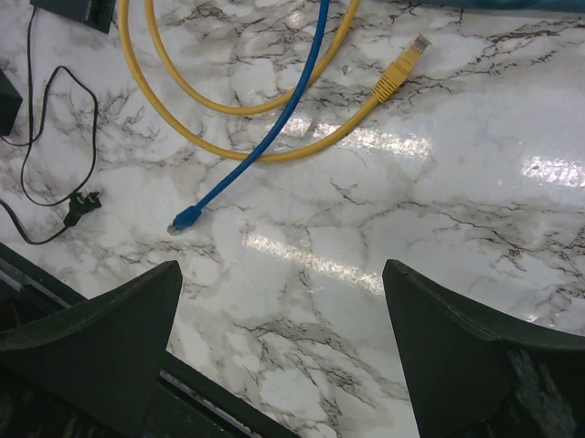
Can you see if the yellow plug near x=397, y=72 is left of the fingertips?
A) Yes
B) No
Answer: B)
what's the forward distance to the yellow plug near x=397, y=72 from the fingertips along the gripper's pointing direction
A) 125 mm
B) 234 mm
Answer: A)
